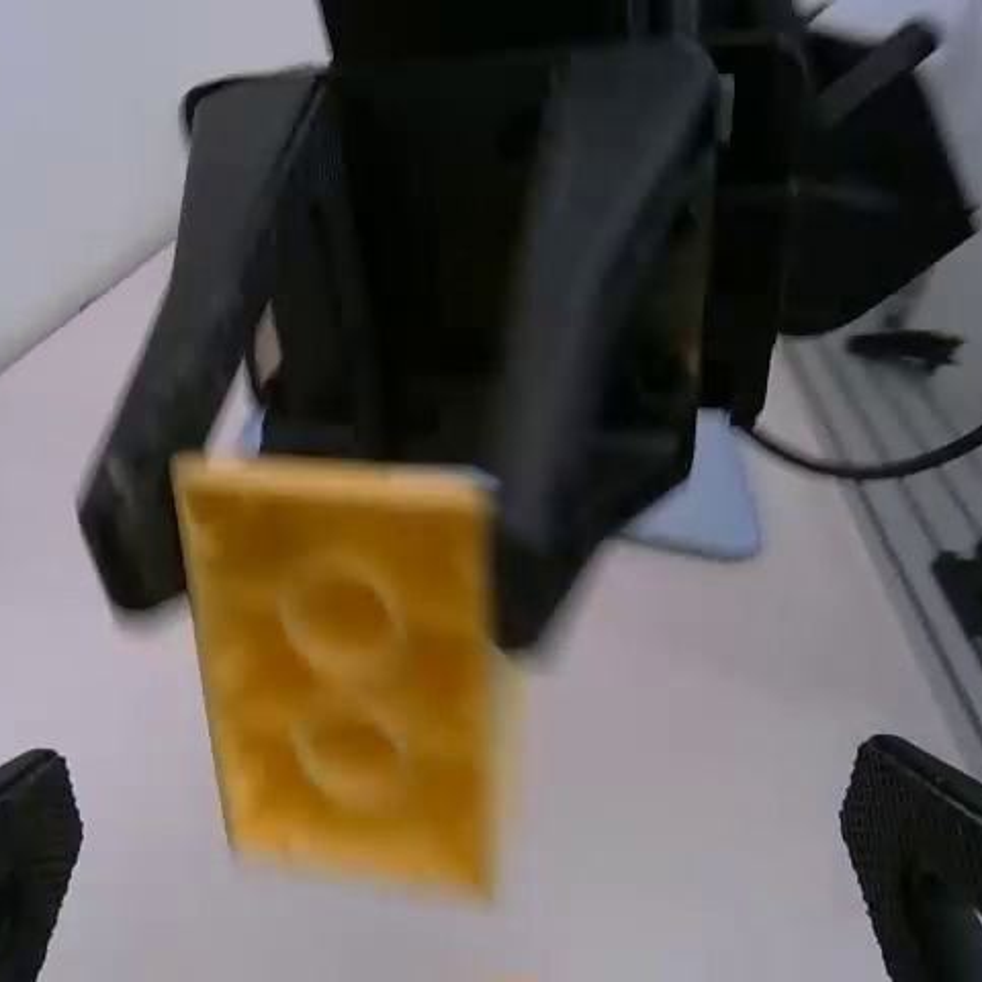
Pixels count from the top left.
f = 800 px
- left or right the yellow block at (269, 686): left
